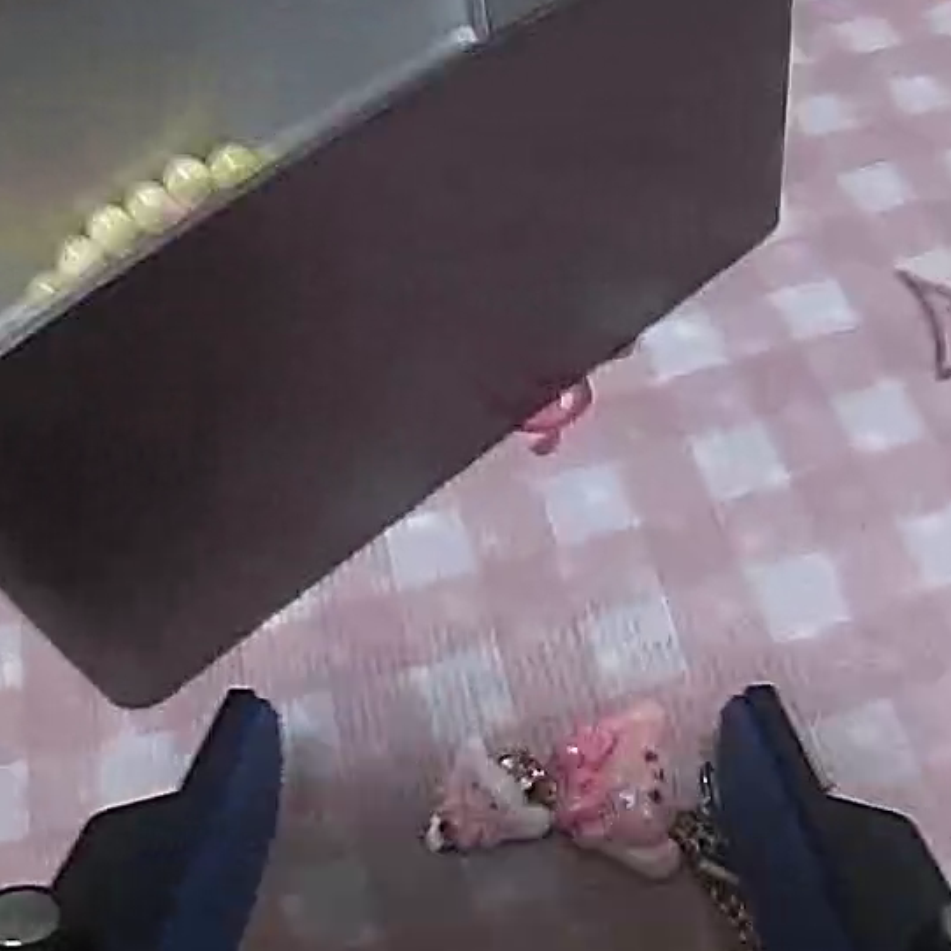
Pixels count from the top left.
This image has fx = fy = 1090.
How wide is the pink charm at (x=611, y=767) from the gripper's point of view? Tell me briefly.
15mm
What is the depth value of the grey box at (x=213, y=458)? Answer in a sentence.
It's 129mm away.
